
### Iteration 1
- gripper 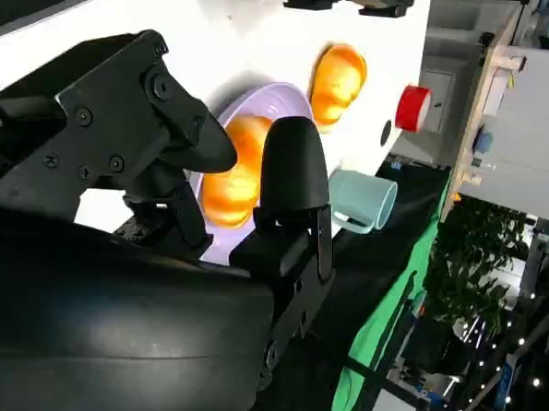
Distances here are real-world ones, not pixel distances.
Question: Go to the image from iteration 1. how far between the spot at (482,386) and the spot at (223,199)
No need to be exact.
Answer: 511 centimeters.

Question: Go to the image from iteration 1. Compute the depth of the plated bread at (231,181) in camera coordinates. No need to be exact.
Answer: 30 centimeters.


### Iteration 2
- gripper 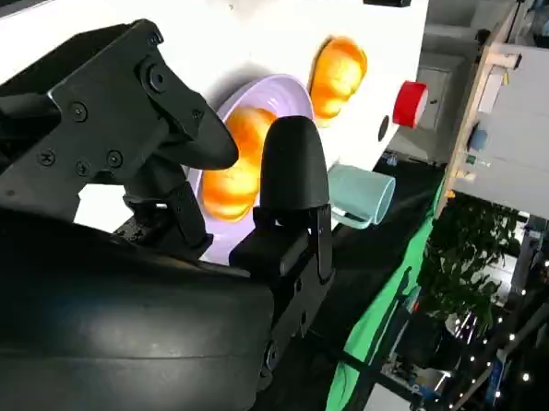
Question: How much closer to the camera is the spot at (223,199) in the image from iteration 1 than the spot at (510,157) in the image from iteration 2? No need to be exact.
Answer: 196 centimeters.

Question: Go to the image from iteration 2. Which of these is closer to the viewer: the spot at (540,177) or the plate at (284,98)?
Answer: The plate at (284,98).

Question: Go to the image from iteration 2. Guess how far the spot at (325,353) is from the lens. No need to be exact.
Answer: 88 centimeters.

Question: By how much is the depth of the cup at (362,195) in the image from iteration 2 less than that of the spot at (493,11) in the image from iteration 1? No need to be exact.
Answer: 167 centimeters.

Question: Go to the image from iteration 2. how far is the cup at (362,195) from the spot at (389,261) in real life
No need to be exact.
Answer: 52 centimeters.

